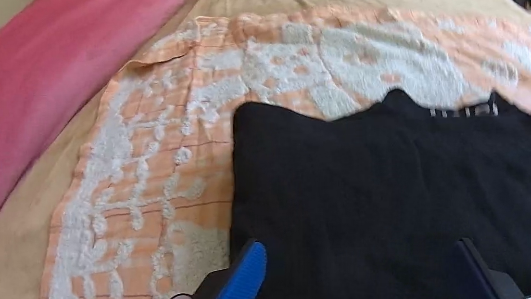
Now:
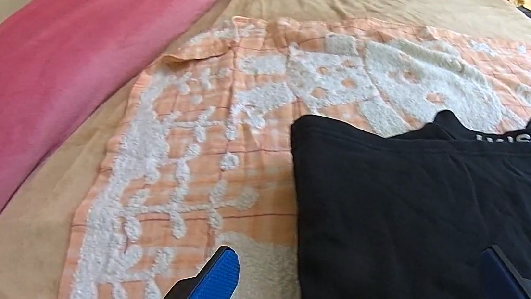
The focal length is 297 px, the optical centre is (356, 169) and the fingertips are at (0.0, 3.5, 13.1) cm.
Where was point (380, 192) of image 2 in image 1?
[314, 173]
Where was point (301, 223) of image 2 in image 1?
[235, 207]
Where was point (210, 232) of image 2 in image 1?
[163, 223]
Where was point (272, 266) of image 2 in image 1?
[216, 251]
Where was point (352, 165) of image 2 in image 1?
[287, 148]
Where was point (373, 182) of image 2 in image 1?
[307, 163]
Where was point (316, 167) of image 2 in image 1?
[254, 152]
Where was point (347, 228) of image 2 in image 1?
[282, 210]
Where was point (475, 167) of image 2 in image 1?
[425, 142]
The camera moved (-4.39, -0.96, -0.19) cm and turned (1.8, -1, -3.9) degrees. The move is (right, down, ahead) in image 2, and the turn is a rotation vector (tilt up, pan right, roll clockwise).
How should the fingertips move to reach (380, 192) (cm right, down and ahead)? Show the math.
In image 1: (314, 173)
Lens distortion: small
Without the rotation = (314, 173) rotated by (-1.8, 1, 3.9) degrees = (319, 180)
Shift in x = 319 − 380 = -61 px
Pixels from centre = 319 − 356 = -37 px
Depth = (focal length × move right − pixels from centre × move ahead) ÷ shift = (297 × (-4.39) − (-37) × (-0.19)) ÷ (-61) = (-1303.83 − 7.03) ÷ (-61) = -1310.86 ÷ (-61) = 21.5 cm
Right of the camera = (x − centre x) × depth ÷ focal length = (380 − 356) × 21.5 ÷ 297 = 1.7 cm
Down from the camera = (y − centre y) × depth ÷ focal length = (192 − 169) × 21.5 ÷ 297 = 1.7 cm
From the fingertips = (right, down, depth) − fingertips = (1.7, 1.7, 21.5) − (0.0, 3.5, 13.1) = (1.7, -1.8, 8.4) cm
Would the fingertips close on that exact spot? no
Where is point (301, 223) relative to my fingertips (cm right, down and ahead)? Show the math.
In image 1: (235, 207)
Lens distortion: too large to triangulate
Estimated depth ≈ 19.6 cm
Right of the camera = (x − centre x) × depth ÷ focal length = (301 − 356) × 19.6 ÷ 297 = -3.6 cm
Down from the camera = (y − centre y) × depth ÷ focal length = (223 − 169) × 19.6 ÷ 297 = 3.6 cm
From the fingertips = (right, down, depth) − fingertips = (-3.6, 3.6, 19.6) − (0.0, 3.5, 13.1) = (-3.6, 0.1, 6.5) cm
Would the fingertips close on that exact spot? no
